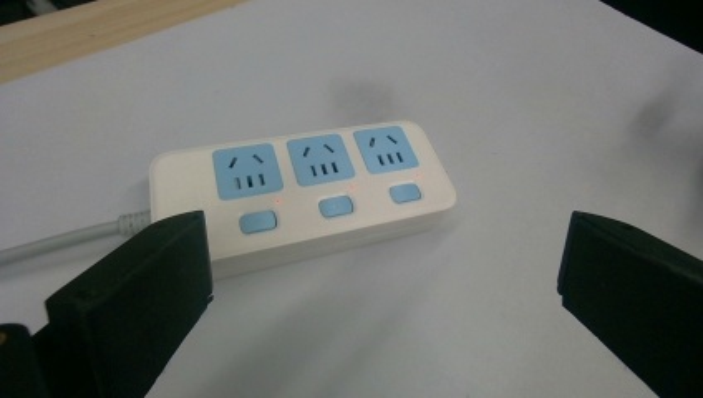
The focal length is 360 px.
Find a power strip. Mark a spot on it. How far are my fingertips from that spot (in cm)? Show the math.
Where the fingertips would meet: pixel (384, 219), depth ~ 11.2 cm
Power strip: pixel (305, 194), depth ~ 19.6 cm
Ahead = object depth - fingertip depth = 19.6 - 11.2 = 8.4 cm
Right of the fingertips ~ -3.5 cm
Down from the fingertips ~ -0.9 cm
Total distance = sqrt(ahead**2 + right**2 + down**2) = sqrt(8.4**2 + (-3.5)**2 + (-0.9)**2) = 9.1 cm
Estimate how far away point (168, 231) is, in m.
0.08
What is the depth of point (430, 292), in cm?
20.9
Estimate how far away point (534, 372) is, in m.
0.19
